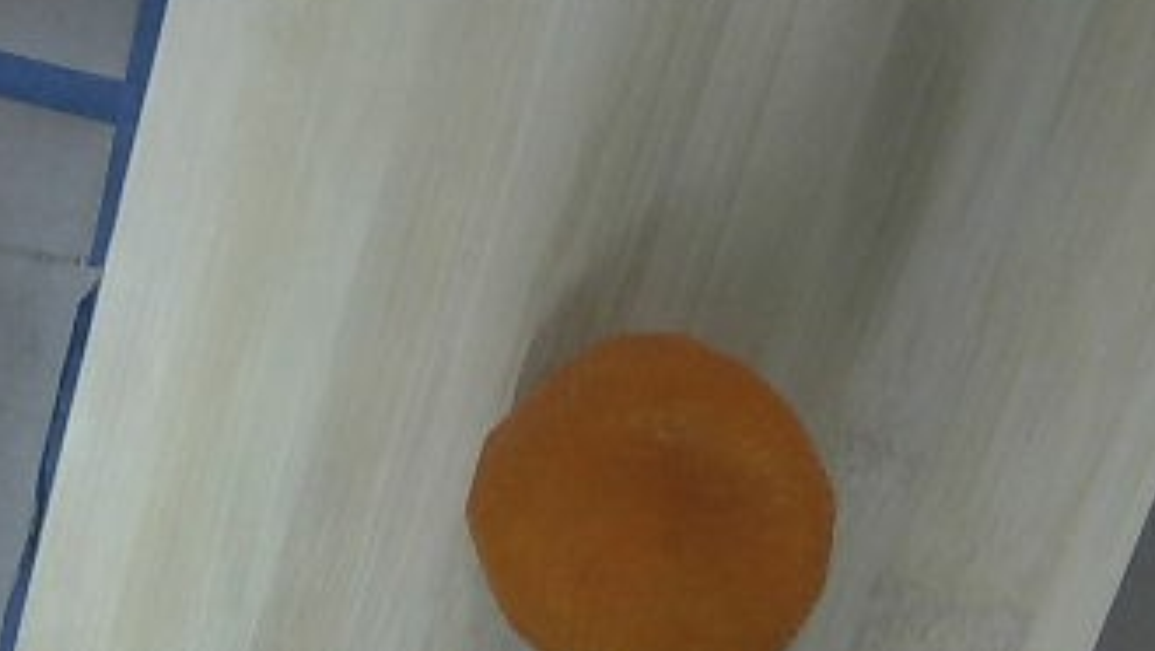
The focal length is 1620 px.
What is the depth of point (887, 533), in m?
0.371
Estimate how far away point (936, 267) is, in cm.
35.5
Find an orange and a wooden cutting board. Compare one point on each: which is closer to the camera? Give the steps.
Orange: at (652, 495), depth ~ 29.9 cm
Wooden cutting board: at (551, 57), depth ~ 34.4 cm
Compare the depths: 29.9 < 34.4
Answer: orange
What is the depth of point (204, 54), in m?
0.345
